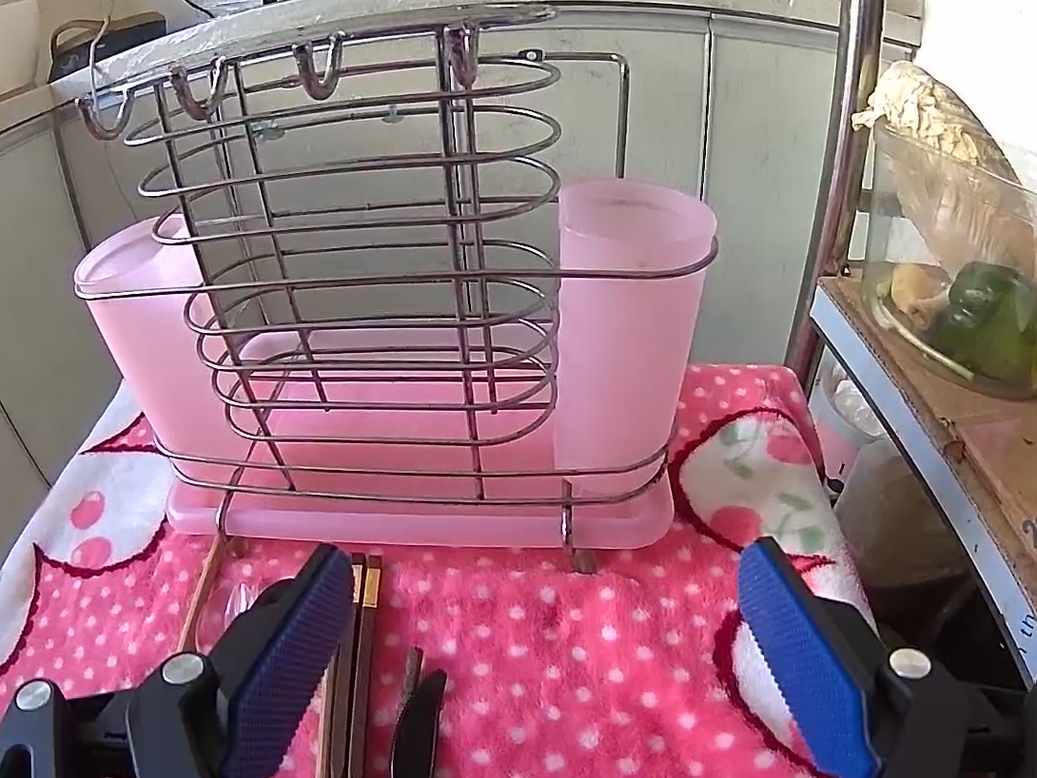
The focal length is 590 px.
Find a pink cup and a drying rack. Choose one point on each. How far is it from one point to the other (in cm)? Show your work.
Pink cup: pixel (626, 333), depth ≈ 20.4 cm
Drying rack: pixel (372, 405), depth ≈ 30.8 cm
Difference in the image plane ≈ 12.6 cm
Depth difference = 30.8 − 20.4 = 10.4 cm
Total distance = √(difference in the image plane² + depth difference²) = √(12.6² + 10.4²) = 16.3 cm
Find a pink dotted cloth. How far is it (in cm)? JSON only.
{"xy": [620, 762], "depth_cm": 19.8}
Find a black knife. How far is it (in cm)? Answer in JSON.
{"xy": [414, 745], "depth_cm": 20.1}
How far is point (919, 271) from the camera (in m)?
0.387
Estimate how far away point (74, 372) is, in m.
0.847
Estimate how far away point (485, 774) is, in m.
0.195
